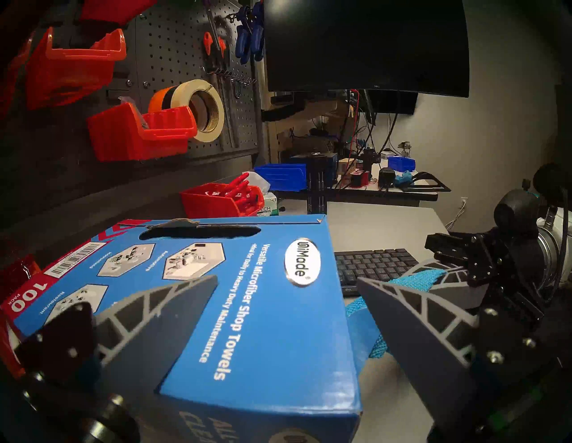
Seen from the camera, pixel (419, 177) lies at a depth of 94.1cm.
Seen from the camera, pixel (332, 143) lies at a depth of 133.2cm.
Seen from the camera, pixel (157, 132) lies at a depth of 26.3cm.
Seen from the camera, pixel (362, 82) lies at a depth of 55.7cm.
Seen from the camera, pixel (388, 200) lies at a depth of 94.3cm.
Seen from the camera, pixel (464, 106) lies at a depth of 175.6cm.
